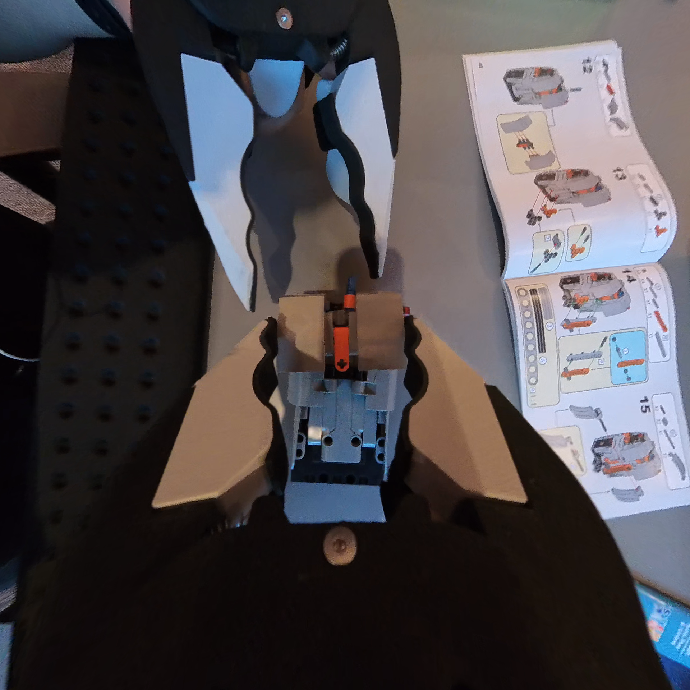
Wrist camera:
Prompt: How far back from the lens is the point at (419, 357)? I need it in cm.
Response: 10

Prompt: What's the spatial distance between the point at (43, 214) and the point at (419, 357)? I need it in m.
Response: 1.31

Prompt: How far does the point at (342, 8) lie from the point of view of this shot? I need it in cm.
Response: 11

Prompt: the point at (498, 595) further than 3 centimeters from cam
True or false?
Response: True

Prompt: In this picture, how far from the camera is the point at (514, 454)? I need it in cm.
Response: 7

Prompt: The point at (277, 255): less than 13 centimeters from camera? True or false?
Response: False

